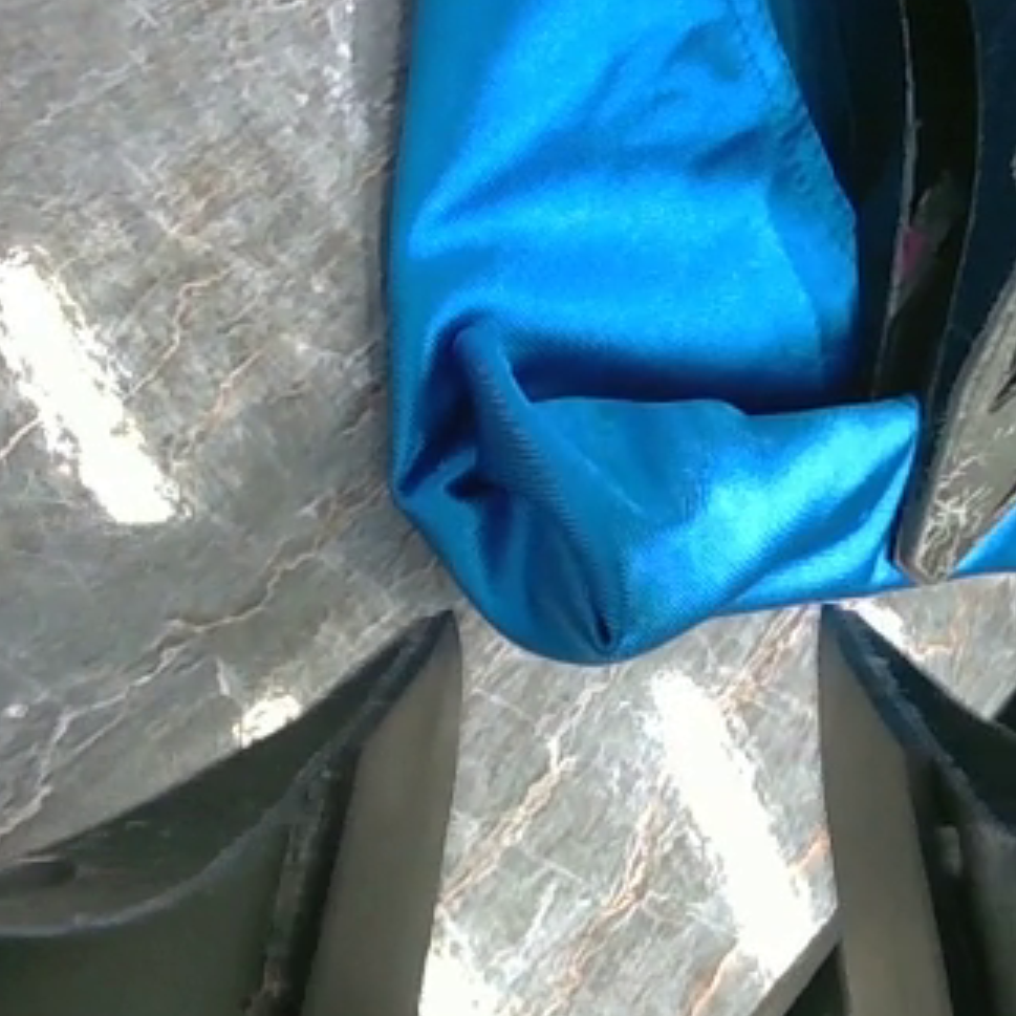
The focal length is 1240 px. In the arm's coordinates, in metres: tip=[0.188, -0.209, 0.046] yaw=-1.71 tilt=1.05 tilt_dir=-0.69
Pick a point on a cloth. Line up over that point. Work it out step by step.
Cloth: at (636, 451)
Where the gripper would land: (553, 627)
Offset right in the picture: about 0.017 m
Offset up in the picture: about 0.023 m
Picture right, in the arm's axes = (cos(yaw), sin(yaw)) = (cos(-1.71), sin(-1.71)) = (-0.139, -0.990)
Picture up, in the arm's axes = (-sin(yaw), cos(yaw)) = (0.990, -0.139)
Move = offset right * picture right + offset up * picture up = 0.017 * (-0.139, -0.990) + 0.023 * (0.990, -0.139) = (0.020, -0.020) m
Goal = tip + move = (0.188, -0.209) + (0.020, -0.020) = (0.208, -0.229) m
Length of the move = sqrt(0.020^2 + (-0.020)^2) = 0.028 m
Lined up already (within 0.02 m)? 0.028 >= 0.02, so no
